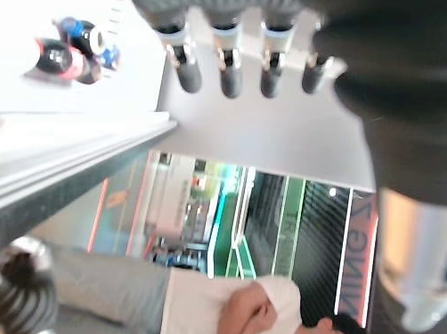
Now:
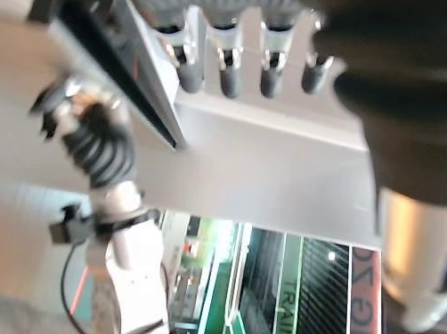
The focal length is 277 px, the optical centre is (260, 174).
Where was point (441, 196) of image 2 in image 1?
on the gripper
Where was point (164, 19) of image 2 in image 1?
on the gripper
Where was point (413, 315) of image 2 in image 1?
on the gripper
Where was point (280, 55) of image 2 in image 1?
on the gripper
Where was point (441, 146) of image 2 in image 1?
on the gripper
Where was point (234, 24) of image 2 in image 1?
on the gripper
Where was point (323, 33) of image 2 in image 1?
on the gripper
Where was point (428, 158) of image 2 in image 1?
on the gripper
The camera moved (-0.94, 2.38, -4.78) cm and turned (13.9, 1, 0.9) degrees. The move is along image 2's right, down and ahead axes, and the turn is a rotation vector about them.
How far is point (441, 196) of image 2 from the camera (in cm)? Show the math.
Match in image 1: it moves with the camera, so can't triangulate
Estimated depth ~ 6.4 cm
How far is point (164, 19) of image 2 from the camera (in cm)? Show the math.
Match in image 1: it moves with the camera, so can't triangulate
Estimated depth ~ 9.4 cm
